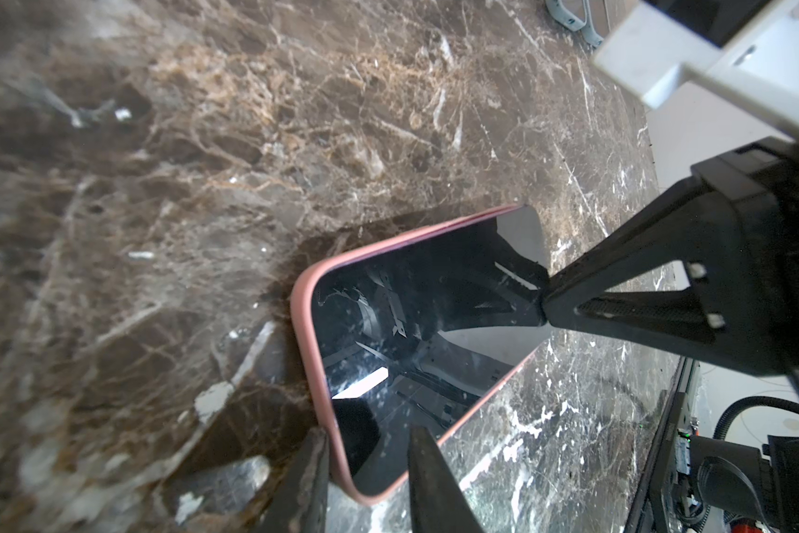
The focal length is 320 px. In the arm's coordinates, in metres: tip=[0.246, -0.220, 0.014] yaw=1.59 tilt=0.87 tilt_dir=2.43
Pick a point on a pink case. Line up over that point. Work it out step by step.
Pink case: pixel (305, 327)
Going straight down, the gripper lands at: (358, 445)
Gap right in the picture ≈ -0.019 m
Gap up in the picture ≈ 0.034 m
Picture right, in the arm's axes = (cos(yaw), sin(yaw)) = (cos(1.59), sin(1.59)) = (-0.019, 1.000)
Picture up, in the arm's axes = (-sin(yaw), cos(yaw)) = (-1.000, -0.019)
Move = gap right × picture right + gap up × picture up = -0.019 × (-0.019, 1.000) + 0.034 × (-1.000, -0.019) = (-0.034, -0.020) m
Goal = tip + move = (0.246, -0.220) + (-0.034, -0.020) = (0.212, -0.240) m
Length of the move = √((-0.034)² + (-0.020)²) = 0.039 m
Already lined up (within 0.02 m)? 0.039 ≥ 0.02, so no
